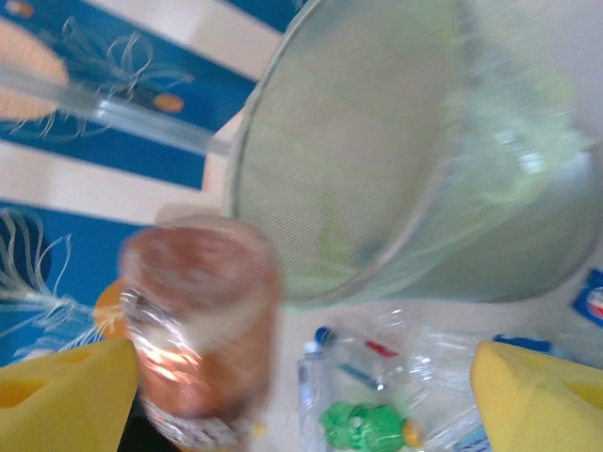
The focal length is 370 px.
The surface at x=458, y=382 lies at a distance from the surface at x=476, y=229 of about 18.5 centimetres.
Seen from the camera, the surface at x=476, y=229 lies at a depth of 21.3 centimetres.
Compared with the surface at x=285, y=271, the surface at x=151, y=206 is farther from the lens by 49.4 centimetres.
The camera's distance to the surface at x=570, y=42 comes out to 40.8 centimetres.
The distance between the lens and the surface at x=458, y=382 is 32.9 centimetres.
